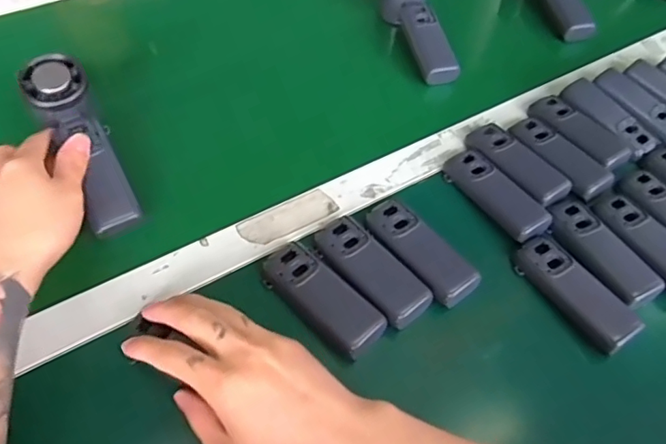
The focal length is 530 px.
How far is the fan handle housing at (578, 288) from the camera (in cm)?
43.5
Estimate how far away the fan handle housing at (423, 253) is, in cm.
44.7
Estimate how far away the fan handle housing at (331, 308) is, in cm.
41.7
